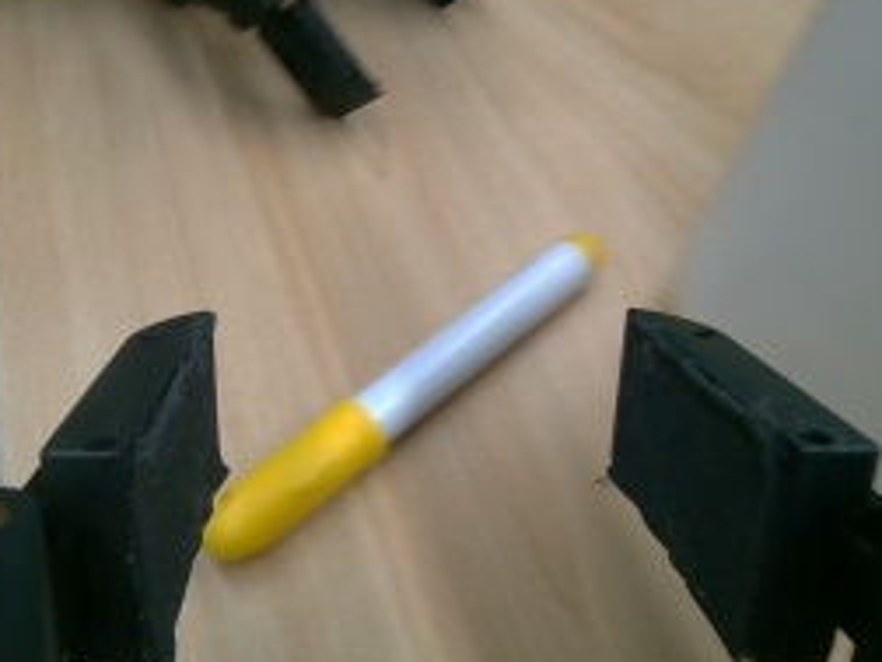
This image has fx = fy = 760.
### From the camera, how far is the marker at 341,443? (Unit: cm) Round it. Reply in plain English.
The marker at 341,443 has a depth from the camera of 18 centimetres.

